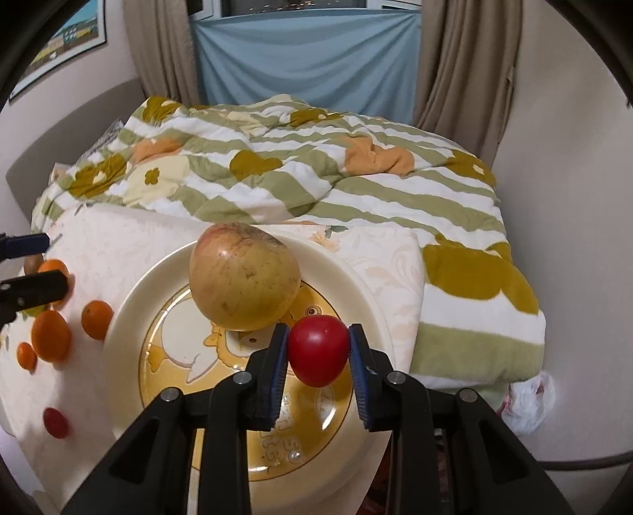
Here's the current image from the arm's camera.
Straight-line distance, the surface at (273, 415) to the surface at (185, 453): 31mm.
The z-distance from the camera to the surface at (185, 453) is 48mm.
The additional distance from the camera to the surface at (302, 136), beyond the surface at (327, 325), is 661mm.
The camera is separated from the surface at (116, 185) by 665mm.
From where the picture was taken, the surface at (337, 71) is about 959mm away.
The surface at (334, 206) has a depth from the camera of 543mm.
The surface at (273, 415) appears at a camera distance of 64mm.
